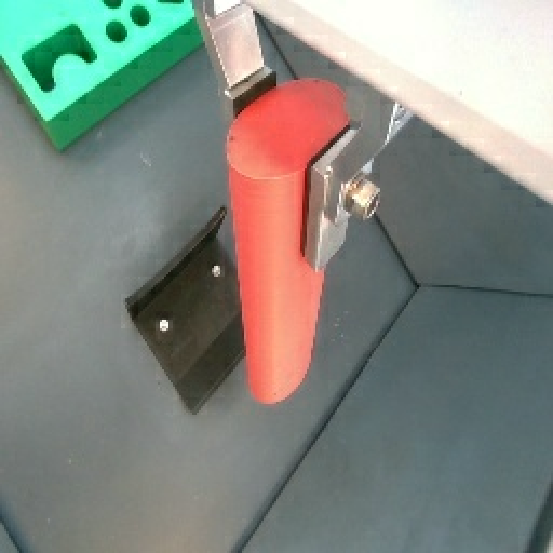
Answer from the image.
Need depth of the spot at <428, 433> from the camera. In inches, please. Roughly is fine. Number only.
15

In terms of distance from the camera, does the spot at <89, 465> exceed the spot at <513, 219>? True or false?
false

what depth is the spot at <327, 126> at
In inches, please. Roughly is fine. Number only.
5

How far is the spot at <238, 327> from where the picture was taken in inches? Roughly is fine. Number only.
15

What is the depth value of the spot at <158, 219> in inches? Roughly is fine. Number only.
16

If you measured straight from the spot at <89, 465> to the spot at <238, 327> with a ruler, what would you get in inches? Roughly is fine. Number only.
7

